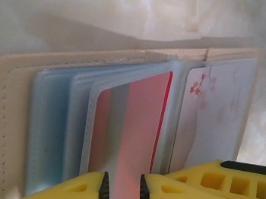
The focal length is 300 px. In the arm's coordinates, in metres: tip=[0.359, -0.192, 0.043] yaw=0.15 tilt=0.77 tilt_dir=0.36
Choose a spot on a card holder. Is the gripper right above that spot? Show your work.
Card holder: pixel (7, 122)
Going straight down, the gripper lands at: (92, 164)
Gap right in the image ~ -0.025 m
Gap up in the image ~ 0.022 m
Image right, in the arm's axes = (cos(yaw), sin(yaw)) = (cos(0.15), sin(0.15)) = (0.989, 0.149)
Image up, in the arm's axes = (-sin(yaw), cos(yaw)) = (-0.149, 0.989)
Move = gap right * image right + gap up * image up = -0.025 * (0.989, 0.149) + 0.022 * (-0.149, 0.989) = (-0.028, 0.018) m
Goal = tip + move = (0.359, -0.192) + (-0.028, 0.018) = (0.331, -0.174) m
Distance to move = sqrt((-0.028)**2 + 0.018**2) = 0.033 m
Lined up (within 0.02 m)? 0.033 >= 0.02, so no
